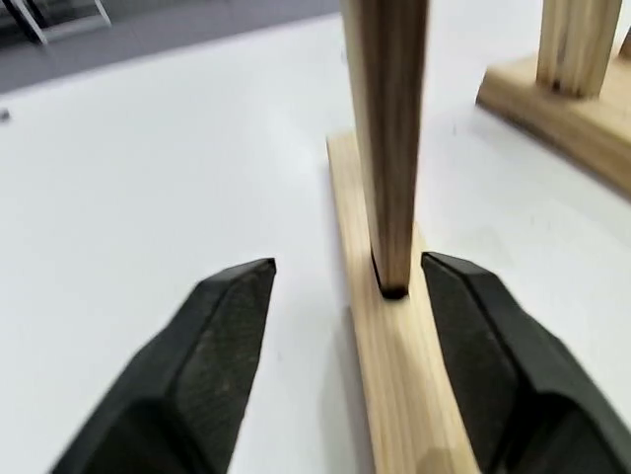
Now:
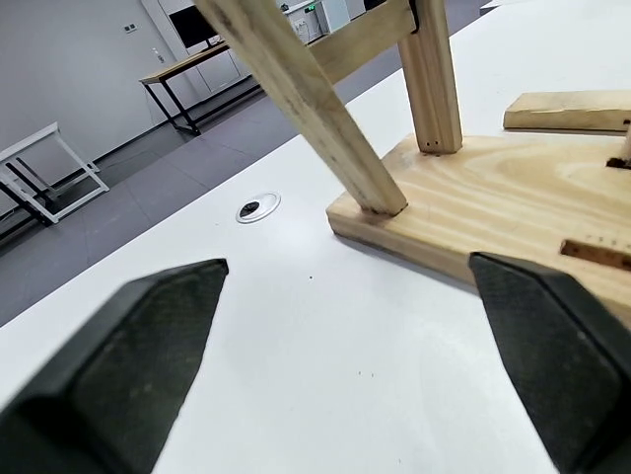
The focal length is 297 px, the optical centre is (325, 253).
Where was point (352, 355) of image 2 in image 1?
[504, 224]
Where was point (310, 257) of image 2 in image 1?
[442, 125]
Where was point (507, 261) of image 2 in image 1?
on the gripper
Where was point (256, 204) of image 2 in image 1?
hidden
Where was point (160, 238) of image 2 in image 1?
[242, 57]
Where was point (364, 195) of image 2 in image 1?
[561, 63]
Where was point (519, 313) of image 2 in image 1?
on the gripper
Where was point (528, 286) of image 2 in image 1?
on the gripper
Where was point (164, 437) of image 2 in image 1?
on the gripper
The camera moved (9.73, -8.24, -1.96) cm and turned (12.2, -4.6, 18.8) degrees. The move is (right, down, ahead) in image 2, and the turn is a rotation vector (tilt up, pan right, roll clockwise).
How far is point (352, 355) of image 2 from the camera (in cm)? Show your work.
Match in image 1: (504, 224)
Lens distortion: small
Corrected for the turn = (504, 224) rotated by (-12.2, 4.6, -18.8) degrees = (524, 224)
Disparity in x = 524 − 352 = 172 px
Pixels from centre = 524 − 325 = 199 px
Depth = (focal length × move right − pixels from centre × move ahead) / disparity = (297 × 9.73 − 199 × (-1.96)) / 172 = (2889.81 − (-390.04)) / 172 = 3279.85 / 172 = 19.1 cm
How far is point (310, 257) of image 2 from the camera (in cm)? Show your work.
Match in image 1: (442, 125)
Lens distortion: small
Corrected for the turn = (442, 125) rotated by (-12.2, 4.6, -18.8) degrees = (424, 159)
Disparity in x = 424 − 310 = 114 px
Pixels from centre = 424 − 325 = 99 px
Depth = (focal length × move right − pixels from centre × move ahead) / disparity = (297 × 9.73 − 99 × (-1.96)) / 114 = (2889.81 − (-194.04)) / 114 = 3083.85 / 114 = 27.1 cm
